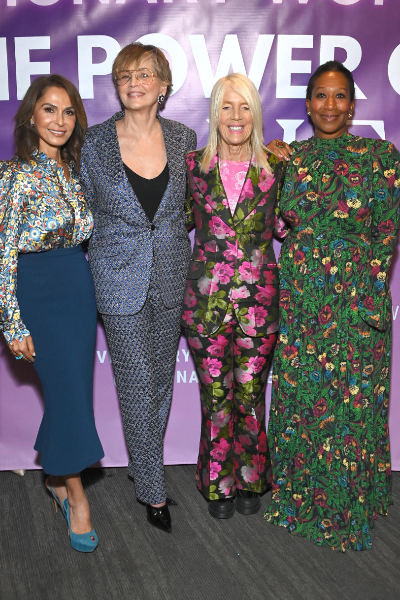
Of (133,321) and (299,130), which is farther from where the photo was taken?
(299,130)

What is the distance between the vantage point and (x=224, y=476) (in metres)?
2.82

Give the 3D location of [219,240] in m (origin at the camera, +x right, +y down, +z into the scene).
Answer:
(0.09, -0.26, 2.57)

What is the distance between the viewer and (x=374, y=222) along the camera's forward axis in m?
2.53

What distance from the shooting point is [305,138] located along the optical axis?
309 centimetres

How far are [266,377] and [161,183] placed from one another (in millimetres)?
1014

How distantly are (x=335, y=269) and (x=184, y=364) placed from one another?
1118mm

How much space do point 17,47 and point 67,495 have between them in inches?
86.5

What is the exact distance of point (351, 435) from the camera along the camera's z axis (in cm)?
261

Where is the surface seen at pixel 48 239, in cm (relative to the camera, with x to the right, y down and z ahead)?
(-60, -24, 238)

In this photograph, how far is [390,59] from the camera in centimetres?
299

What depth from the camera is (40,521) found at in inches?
112

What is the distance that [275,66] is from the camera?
3.00 metres

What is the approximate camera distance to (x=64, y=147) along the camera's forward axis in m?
2.66

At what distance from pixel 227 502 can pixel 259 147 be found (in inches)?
64.9

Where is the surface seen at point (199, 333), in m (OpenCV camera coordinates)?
(0.00, 0.15, 2.64)

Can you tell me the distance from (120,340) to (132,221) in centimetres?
53

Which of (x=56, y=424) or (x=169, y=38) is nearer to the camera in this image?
(x=56, y=424)

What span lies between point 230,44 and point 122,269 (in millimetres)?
1323

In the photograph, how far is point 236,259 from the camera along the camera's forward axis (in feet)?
8.43

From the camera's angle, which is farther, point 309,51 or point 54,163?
point 309,51
